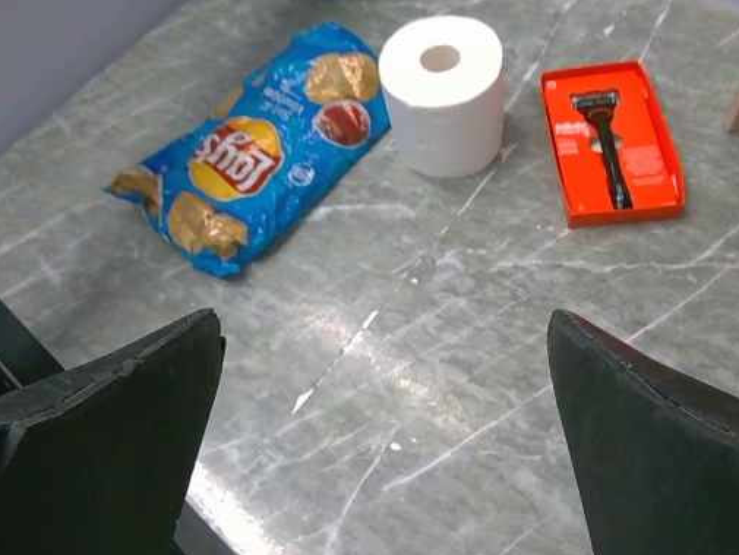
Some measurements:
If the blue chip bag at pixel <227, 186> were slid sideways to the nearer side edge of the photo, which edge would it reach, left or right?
left

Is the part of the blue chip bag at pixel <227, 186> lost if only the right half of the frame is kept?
yes

